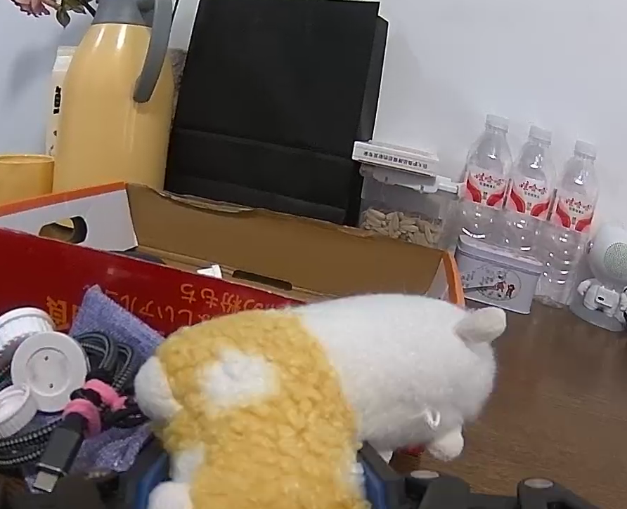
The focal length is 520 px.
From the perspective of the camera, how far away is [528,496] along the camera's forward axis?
8.1 centimetres

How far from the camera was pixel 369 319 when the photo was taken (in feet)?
0.483

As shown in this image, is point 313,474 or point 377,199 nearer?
point 313,474

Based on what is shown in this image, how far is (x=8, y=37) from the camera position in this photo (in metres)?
0.847

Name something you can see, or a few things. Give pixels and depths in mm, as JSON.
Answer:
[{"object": "tin", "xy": [501, 276], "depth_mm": 584}]

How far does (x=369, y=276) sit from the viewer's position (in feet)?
1.561

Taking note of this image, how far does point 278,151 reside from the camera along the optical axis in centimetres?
64.9

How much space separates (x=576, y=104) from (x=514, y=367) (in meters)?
0.428

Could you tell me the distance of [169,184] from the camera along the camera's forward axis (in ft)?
2.275

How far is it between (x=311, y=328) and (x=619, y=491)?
0.252m

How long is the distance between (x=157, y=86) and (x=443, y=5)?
408mm

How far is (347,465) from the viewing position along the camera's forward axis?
10.9 centimetres

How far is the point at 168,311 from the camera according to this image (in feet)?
0.888

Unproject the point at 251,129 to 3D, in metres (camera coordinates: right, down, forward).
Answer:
(-0.077, -0.161, 0.656)

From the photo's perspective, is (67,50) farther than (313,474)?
Yes

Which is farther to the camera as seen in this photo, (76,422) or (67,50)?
(67,50)

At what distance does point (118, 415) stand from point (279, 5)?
0.584 m

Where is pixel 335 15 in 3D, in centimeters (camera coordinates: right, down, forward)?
(3.3, -29.8, 60.0)
